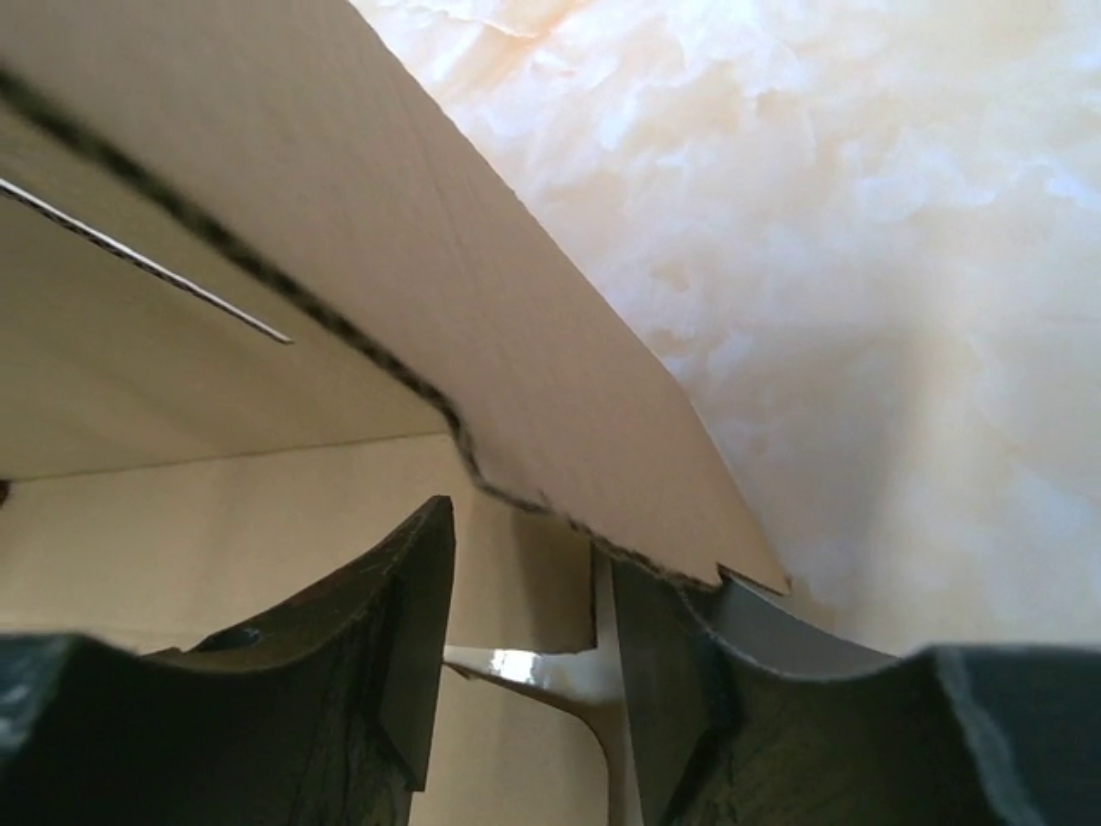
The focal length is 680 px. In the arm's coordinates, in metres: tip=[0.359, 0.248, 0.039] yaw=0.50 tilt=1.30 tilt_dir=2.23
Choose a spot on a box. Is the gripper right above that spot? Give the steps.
Box: at (143, 400)
Going straight down, the gripper lands at: (576, 529)
Error right in the image ≈ -0.107 m
Error up in the image ≈ 0.036 m
Image right, in the arm's axes = (cos(yaw), sin(yaw)) = (cos(0.50), sin(0.50)) = (0.878, 0.479)
Image up, in the arm's axes = (-sin(yaw), cos(yaw)) = (-0.479, 0.878)
Move = error right * image right + error up * image up = -0.107 * (0.878, 0.479) + 0.036 * (-0.479, 0.878) = (-0.111, -0.020) m
New position = tip + move = (0.359, 0.248) + (-0.111, -0.020) = (0.248, 0.228) m
Distance to move = sqrt((-0.111)^2 + (-0.020)^2) = 0.113 m
Lined up (within 0.02 m)? 0.113 >= 0.02, so no
